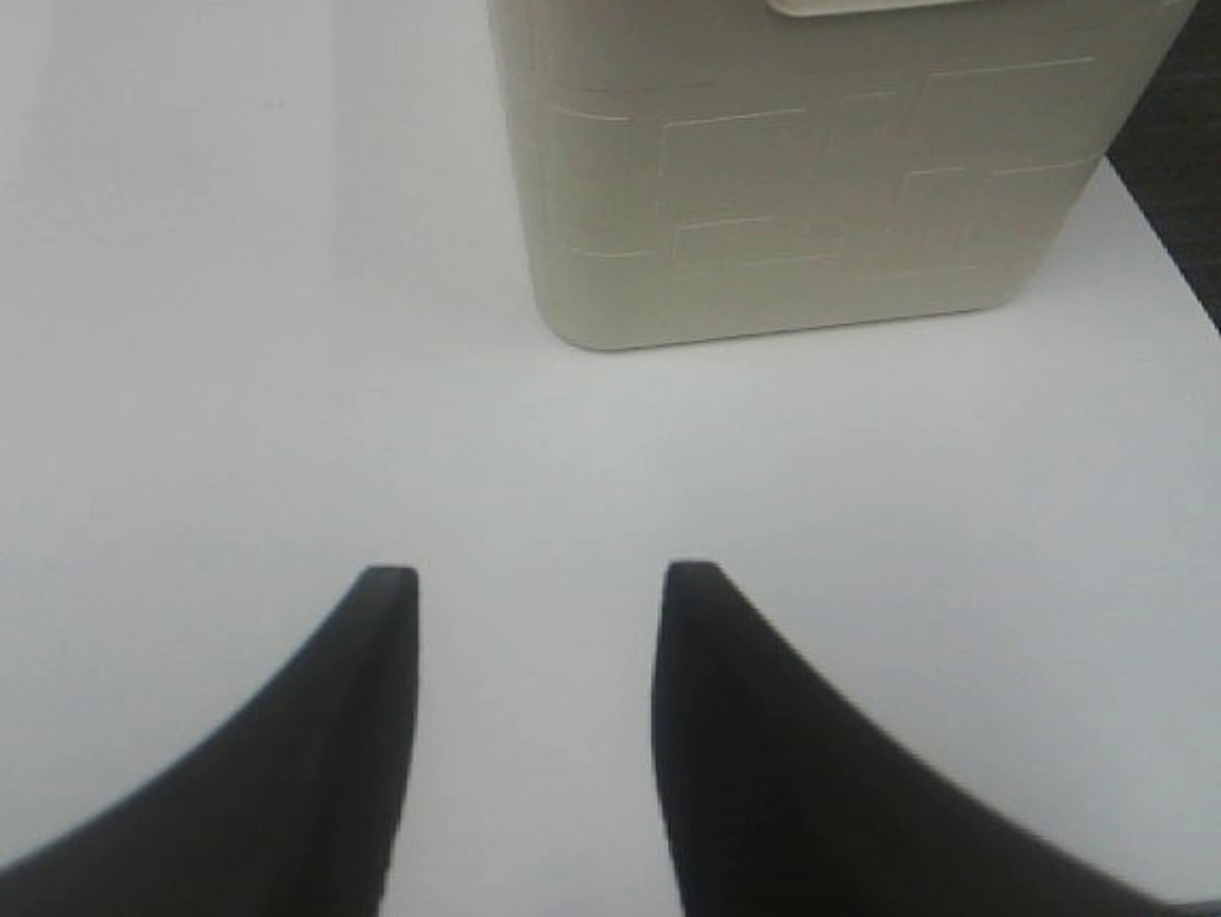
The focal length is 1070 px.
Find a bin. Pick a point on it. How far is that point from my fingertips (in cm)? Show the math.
Where the fingertips would meet: at (537, 644), depth ≈ 12.0 cm
Bin: at (795, 168), depth ≈ 36.0 cm
Forward = object depth - fingertip depth = 36.0 - 12.0 = 24.0 cm
Right of the fingertips ≈ 8.7 cm
Down from the fingertips ≈ -9.8 cm
Distance = √(forward² + right² + down²) = √(24.0² + 8.7² + (-9.8)²) = 27.3 cm
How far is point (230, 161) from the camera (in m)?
0.524
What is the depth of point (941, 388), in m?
0.432
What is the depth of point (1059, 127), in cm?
35.6
